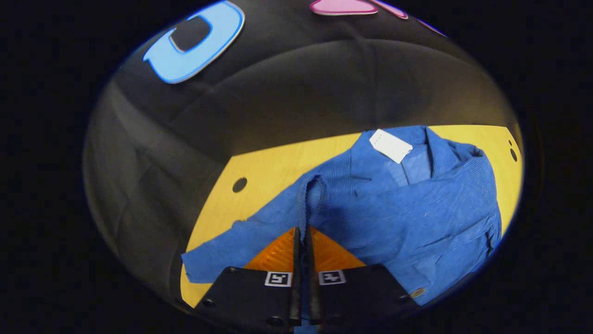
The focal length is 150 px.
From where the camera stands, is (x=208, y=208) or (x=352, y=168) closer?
(x=352, y=168)

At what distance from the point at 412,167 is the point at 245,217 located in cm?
38.5

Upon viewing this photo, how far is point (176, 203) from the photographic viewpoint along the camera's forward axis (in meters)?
0.527

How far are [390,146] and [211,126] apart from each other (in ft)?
1.698

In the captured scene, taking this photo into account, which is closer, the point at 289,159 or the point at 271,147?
the point at 289,159

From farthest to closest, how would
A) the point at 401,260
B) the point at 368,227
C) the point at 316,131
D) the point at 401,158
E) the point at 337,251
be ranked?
1. the point at 316,131
2. the point at 401,158
3. the point at 368,227
4. the point at 401,260
5. the point at 337,251

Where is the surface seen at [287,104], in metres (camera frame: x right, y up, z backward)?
(-0.024, 0.177, -0.317)

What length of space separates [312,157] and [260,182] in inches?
6.23

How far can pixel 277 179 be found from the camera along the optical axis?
14.67 inches

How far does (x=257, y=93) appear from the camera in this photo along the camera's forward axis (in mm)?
296

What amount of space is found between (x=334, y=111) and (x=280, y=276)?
348 millimetres

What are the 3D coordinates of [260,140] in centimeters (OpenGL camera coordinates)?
(-11.7, 11.0, -45.2)

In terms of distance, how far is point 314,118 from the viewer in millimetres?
344

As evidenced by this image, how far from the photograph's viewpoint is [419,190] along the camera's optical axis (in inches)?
6.77

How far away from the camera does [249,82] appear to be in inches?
10.63

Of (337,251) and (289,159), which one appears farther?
(289,159)

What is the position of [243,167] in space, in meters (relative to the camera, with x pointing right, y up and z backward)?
(-0.184, 0.012, -0.485)

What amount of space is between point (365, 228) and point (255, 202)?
0.886ft

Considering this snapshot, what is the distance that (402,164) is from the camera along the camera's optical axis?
22.1cm

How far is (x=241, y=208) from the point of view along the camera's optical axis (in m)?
0.365

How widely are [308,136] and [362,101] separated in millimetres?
184

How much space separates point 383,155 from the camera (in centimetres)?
25.8

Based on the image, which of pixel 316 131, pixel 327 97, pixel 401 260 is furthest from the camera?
pixel 316 131
